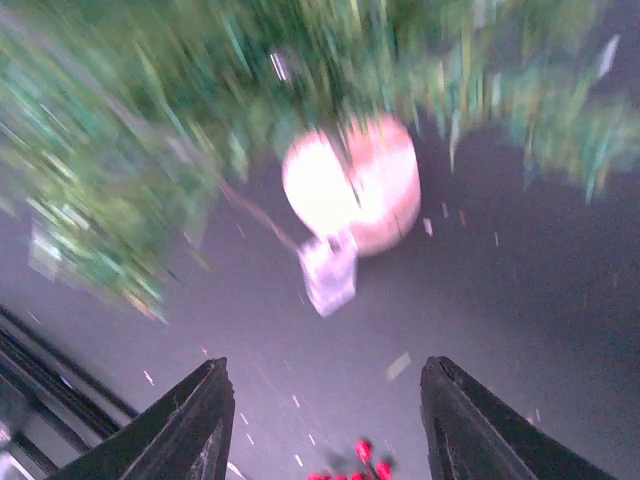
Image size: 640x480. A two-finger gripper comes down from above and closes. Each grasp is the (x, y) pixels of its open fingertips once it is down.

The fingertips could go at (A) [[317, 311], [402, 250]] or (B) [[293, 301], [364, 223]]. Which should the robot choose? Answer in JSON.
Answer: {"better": "B", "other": "slips"}

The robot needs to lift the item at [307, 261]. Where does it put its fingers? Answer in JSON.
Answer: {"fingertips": [[309, 302], [358, 233]]}

